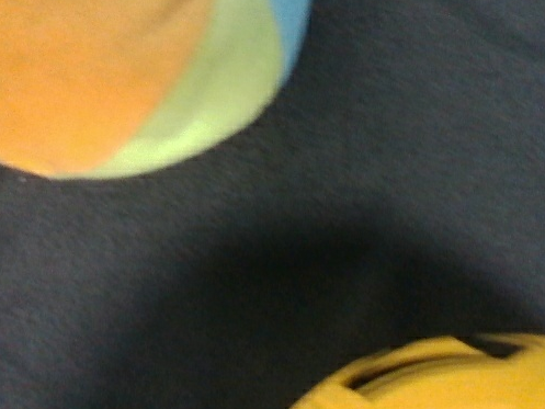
1. Quick check: how far is point (161, 331) from point (315, 291) in millimetres? Number only.
53
2. In this picture, how far from the camera is point (161, 331) in millimetres? Number only.
223
3. Estimate, in the real 3D scene, the distance from point (102, 235) to point (510, 211). In millimetres, please. Number only.
135
4. How far off is point (510, 211) from whoever took this picture in millimetres? Number only.
222
5. Measure how far point (122, 375) and point (148, 386) are from each other. In millimetres, please. Number only.
10
6. depth from camera for point (148, 386)
In millimetres, please. Number only.
223
7. Is point (102, 235) more distant from the camera than 400 mm?
Nope
